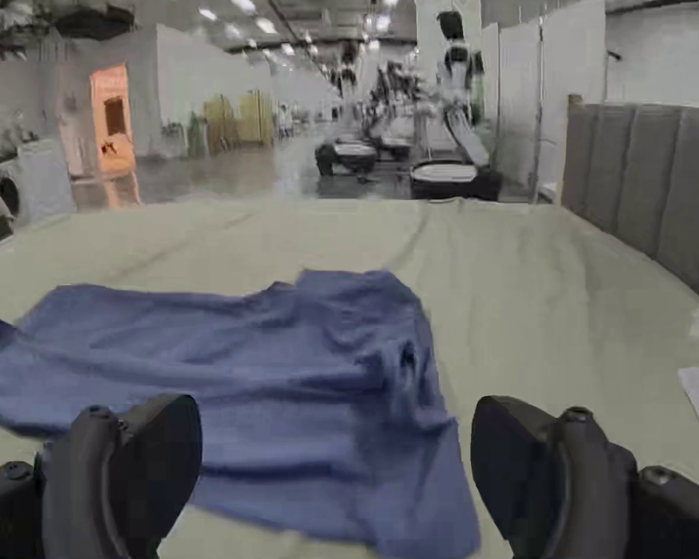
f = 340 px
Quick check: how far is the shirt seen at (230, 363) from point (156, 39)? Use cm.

767.2 centimeters

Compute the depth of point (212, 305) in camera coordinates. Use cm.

44.8 centimeters

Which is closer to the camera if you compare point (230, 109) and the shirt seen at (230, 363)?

The shirt seen at (230, 363)

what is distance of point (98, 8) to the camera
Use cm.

364.5 centimeters

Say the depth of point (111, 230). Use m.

0.808 meters

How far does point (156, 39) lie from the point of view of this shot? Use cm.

490.6 centimeters

